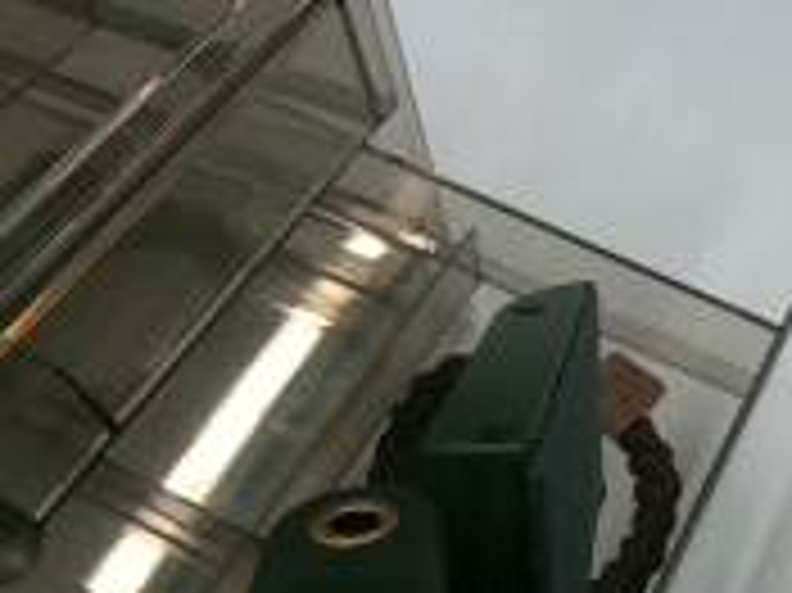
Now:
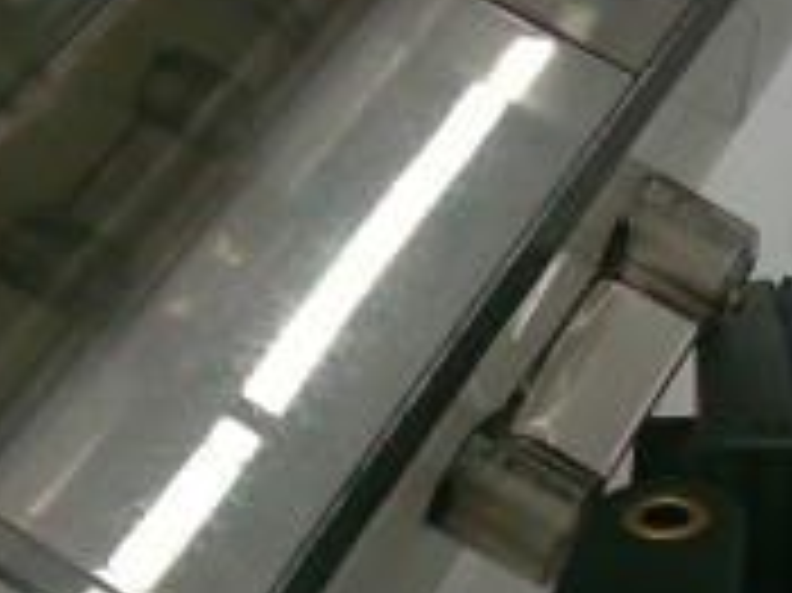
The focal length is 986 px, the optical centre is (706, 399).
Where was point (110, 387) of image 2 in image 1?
out of view
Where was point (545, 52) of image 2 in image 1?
hidden
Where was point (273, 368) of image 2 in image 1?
out of view
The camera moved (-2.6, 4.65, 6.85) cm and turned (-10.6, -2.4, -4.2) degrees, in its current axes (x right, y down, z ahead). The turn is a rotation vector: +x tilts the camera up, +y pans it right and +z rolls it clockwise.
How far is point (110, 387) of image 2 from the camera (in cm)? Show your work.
Same point in image 1: out of view, so can't triangulate
Depth by eye ≈ 12.8 cm
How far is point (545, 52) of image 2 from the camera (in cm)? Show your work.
Same point in image 1: hidden, so can't triangulate
Depth by eye ≈ 15.0 cm
